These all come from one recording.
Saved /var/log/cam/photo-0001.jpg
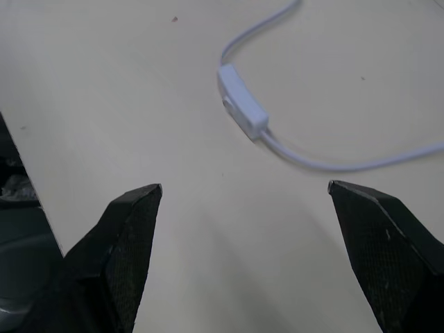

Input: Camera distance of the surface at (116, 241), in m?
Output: 0.063 meters.
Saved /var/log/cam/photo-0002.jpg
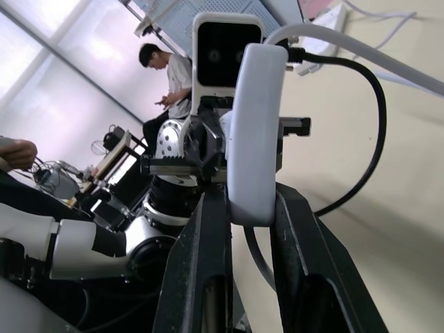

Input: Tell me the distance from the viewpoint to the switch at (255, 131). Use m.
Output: 0.080 meters.
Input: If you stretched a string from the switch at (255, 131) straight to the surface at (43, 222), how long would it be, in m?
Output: 0.326 meters.
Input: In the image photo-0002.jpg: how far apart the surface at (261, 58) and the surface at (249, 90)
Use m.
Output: 0.012 meters.
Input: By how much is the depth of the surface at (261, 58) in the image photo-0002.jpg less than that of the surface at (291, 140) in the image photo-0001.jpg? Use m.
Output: 0.125 meters.
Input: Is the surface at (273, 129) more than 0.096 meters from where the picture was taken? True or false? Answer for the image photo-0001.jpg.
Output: True.
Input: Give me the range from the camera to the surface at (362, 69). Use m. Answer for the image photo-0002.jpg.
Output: 0.202 meters.
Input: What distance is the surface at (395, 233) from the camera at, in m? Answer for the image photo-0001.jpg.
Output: 0.065 meters.
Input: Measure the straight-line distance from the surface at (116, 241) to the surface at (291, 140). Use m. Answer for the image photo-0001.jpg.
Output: 0.170 meters.
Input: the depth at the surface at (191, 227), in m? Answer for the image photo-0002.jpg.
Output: 0.072 meters.
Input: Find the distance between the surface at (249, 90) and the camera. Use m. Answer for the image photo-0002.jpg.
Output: 0.082 meters.
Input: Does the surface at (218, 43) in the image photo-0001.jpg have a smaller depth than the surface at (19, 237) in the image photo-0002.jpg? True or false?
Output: True.
